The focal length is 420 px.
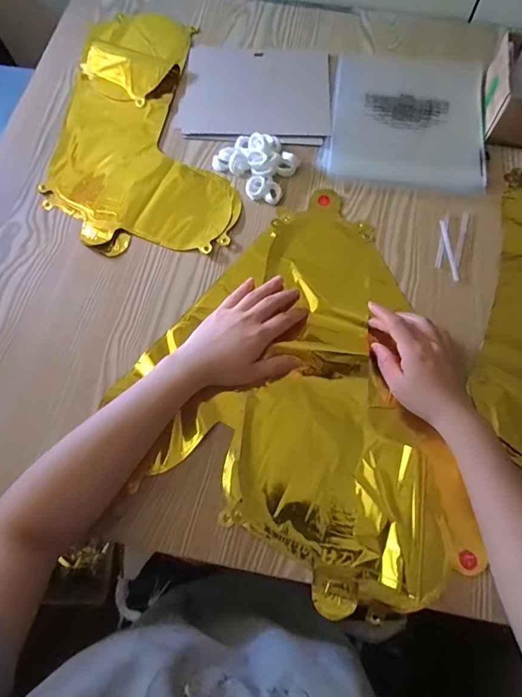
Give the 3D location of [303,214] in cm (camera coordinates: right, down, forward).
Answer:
(5.3, -17.0, 51.1)

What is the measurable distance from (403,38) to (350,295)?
472mm

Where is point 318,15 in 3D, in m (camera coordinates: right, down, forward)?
(0.092, -0.531, 0.627)

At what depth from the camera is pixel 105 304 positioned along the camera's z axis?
48.2 cm

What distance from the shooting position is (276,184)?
1.702 feet

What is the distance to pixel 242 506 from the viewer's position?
0.41 m

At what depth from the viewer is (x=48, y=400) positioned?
451 mm

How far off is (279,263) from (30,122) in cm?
41.4

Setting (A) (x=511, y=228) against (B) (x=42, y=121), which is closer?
(A) (x=511, y=228)

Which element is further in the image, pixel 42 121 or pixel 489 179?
pixel 42 121

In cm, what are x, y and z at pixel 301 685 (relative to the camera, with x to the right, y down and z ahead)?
(2.7, 21.9, 28.5)

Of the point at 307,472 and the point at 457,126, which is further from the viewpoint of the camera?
the point at 457,126

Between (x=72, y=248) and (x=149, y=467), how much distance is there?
0.28m

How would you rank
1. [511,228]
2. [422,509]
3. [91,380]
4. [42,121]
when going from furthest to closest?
1. [42,121]
2. [511,228]
3. [91,380]
4. [422,509]

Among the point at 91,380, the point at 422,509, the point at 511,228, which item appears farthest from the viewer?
the point at 511,228

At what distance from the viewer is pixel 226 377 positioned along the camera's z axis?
416mm

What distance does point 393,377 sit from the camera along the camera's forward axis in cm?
41.3

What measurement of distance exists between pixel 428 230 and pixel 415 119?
0.585 ft

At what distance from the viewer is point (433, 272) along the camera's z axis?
1.571 feet

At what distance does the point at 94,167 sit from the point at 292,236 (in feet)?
0.92

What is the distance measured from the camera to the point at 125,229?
50.9cm

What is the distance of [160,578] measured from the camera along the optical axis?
1.713ft

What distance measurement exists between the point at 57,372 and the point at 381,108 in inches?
21.36
